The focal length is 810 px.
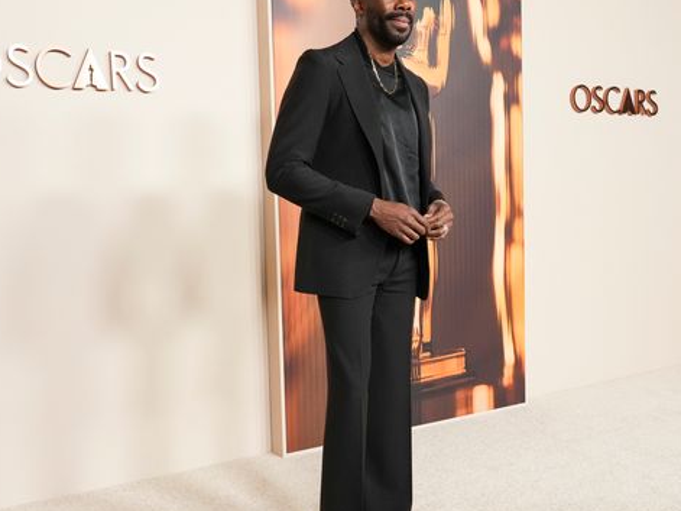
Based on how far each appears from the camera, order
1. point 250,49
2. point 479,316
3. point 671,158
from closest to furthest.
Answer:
point 250,49 → point 479,316 → point 671,158

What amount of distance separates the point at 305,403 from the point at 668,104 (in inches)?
116

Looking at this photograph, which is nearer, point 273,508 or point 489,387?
point 273,508

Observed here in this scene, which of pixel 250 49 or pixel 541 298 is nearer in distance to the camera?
pixel 250 49

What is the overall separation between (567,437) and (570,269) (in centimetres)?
114

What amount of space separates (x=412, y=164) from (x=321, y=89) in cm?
37

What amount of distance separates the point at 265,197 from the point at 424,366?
1106mm

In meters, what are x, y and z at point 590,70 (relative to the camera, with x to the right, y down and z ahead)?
(1.33, -0.99, 4.42)

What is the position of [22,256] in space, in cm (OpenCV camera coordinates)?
(-110, 0, 277)

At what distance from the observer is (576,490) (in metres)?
2.89

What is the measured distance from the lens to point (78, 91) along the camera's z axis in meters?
2.87

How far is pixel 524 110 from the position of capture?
13.6 ft

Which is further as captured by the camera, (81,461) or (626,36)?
(626,36)

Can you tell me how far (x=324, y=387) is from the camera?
340 cm

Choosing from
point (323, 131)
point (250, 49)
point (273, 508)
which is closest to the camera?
point (323, 131)

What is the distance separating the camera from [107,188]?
9.61 feet

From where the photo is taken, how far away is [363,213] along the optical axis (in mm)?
2047

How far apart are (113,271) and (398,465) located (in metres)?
1.30

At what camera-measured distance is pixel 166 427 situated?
3099mm

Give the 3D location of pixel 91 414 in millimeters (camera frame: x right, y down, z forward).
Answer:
(-908, 581, 2932)

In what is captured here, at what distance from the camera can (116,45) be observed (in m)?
2.94

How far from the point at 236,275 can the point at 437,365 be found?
1.10 meters

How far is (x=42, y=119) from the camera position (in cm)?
279
